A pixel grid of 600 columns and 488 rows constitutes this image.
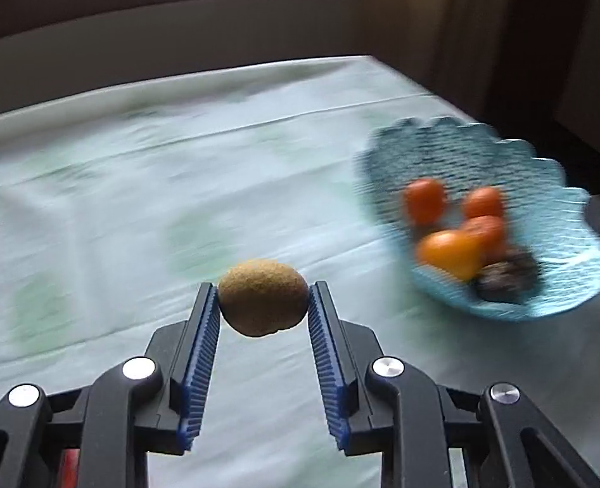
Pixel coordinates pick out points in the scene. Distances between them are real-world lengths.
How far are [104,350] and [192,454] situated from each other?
8.2cm

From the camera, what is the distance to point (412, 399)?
0.071 metres

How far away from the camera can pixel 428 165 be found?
336 millimetres

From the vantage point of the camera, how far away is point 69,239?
258 millimetres

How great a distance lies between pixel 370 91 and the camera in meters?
0.487

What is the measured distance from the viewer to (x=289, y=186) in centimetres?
32.9

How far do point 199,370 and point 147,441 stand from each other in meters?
0.023

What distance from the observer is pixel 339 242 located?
0.956 feet

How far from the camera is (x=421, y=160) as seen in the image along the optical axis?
33.3cm

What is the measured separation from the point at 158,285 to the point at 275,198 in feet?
0.400

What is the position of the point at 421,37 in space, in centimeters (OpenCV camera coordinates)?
(29.2, -46.1, 77.6)

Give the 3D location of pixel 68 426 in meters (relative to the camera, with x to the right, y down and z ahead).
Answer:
(-0.044, 0.038, 0.062)

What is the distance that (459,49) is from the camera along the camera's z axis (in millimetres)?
840

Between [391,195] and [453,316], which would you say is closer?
[453,316]

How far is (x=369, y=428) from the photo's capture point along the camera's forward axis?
69mm

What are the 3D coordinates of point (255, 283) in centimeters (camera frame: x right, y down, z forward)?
(-1.3, 1.2, 11.4)

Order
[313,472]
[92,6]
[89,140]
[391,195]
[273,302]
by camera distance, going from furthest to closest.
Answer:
[92,6] > [89,140] > [391,195] > [313,472] > [273,302]

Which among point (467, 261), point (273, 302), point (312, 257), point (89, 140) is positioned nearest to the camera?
point (273, 302)

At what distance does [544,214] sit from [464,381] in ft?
0.598

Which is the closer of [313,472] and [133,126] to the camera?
[313,472]

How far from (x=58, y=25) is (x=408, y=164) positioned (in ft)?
2.022

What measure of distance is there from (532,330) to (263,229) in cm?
21.9
